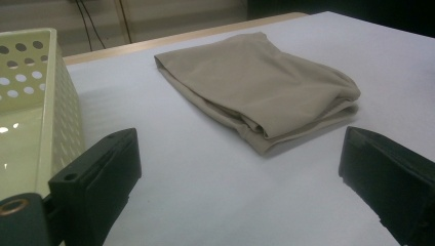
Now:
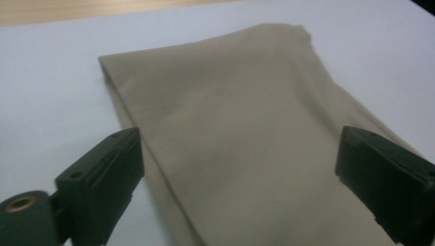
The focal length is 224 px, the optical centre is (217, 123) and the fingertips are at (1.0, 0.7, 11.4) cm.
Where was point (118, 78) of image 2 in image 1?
[165, 62]
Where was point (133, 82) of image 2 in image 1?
[172, 62]
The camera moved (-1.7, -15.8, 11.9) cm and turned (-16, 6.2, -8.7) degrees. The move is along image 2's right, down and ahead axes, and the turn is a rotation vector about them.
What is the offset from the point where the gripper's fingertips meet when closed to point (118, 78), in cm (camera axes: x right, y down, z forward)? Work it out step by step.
In image 1: (165, 62)
Lens distortion: small
With the camera's turn undone = (165, 62) rotated by (16, -6.2, 8.7) degrees = (146, -27)
Parallax in y = -27 - 78 = -105 px
Pixels from centre = -27 - 123 = -150 px
Depth = (focal length × move down - pixels from centre × move ahead) / parallax = (224 × (-15.8) - (-150) × 11.9) / (-105) = (-3539.2 - (-1785)) / (-105) = -1754.2 / (-105) = 16.7 cm
Right of the camera = (x - centre x) × depth / focal length = (118 - 217) × 16.7 / 224 = -7.4 cm
Down from the camera = (y - centre y) × depth / focal length = (78 - 123) × 16.7 / 224 = -3.4 cm
Offset = (right, down, depth) - fingertips = (-7.4, -3.4, 16.7) - (1.0, 0.7, 11.4) = (-8.4, -4.1, 5.3) cm
Between the fingers? no
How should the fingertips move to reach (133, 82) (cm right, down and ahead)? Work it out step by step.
In image 1: (172, 62)
Lens distortion: small
With the camera's turn undone = (172, 62) rotated by (16, -6.2, 8.7) degrees = (155, -25)
Parallax in y = -25 - 82 = -107 px
Pixels from centre = -25 - 123 = -148 px
Depth = (focal length × move down - pixels from centre × move ahead) / parallax = (224 × (-15.8) - (-148) × 11.9) / (-107) = (-3539.2 - (-1761.2)) / (-107) = -1778 / (-107) = 16.6 cm
Right of the camera = (x - centre x) × depth / focal length = (133 - 217) × 16.6 / 224 = -6.2 cm
Down from the camera = (y - centre y) × depth / focal length = (82 - 123) × 16.6 / 224 = -3.0 cm
Offset = (right, down, depth) - fingertips = (-6.2, -3.0, 16.6) - (1.0, 0.7, 11.4) = (-7.2, -3.7, 5.2) cm
Between the fingers? no
